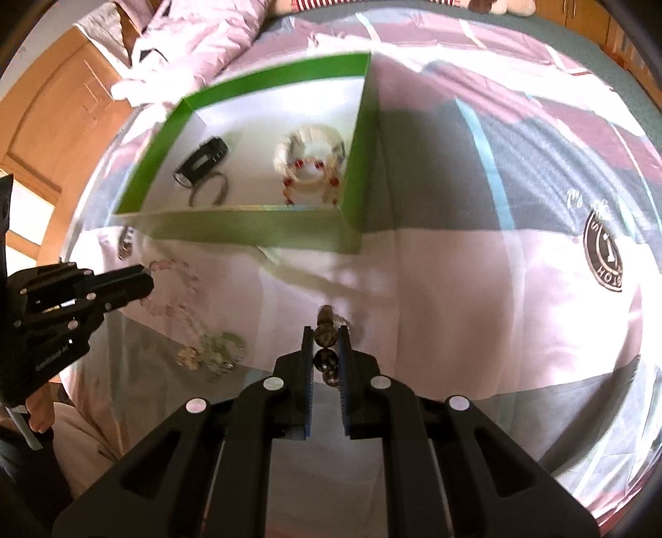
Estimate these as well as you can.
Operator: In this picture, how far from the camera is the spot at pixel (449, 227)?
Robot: It's 0.189 m away.
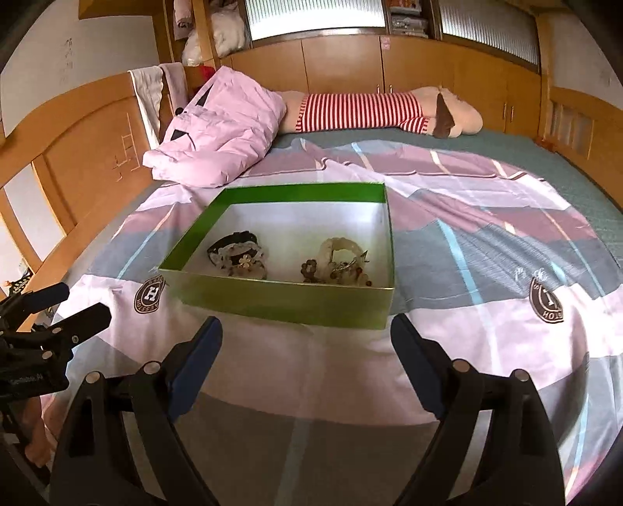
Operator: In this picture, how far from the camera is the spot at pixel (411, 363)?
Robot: It's 0.084 m away.
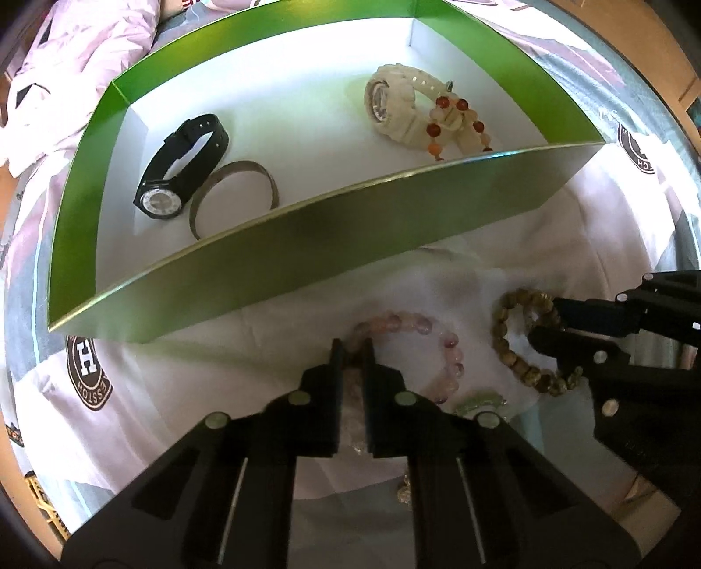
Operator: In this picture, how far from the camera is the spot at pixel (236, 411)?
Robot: It's 0.117 m away.
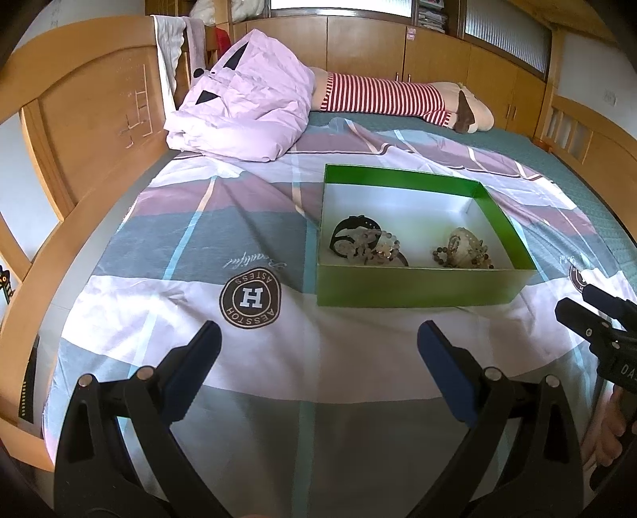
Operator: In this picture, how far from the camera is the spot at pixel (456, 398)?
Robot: It's 0.066 m away.
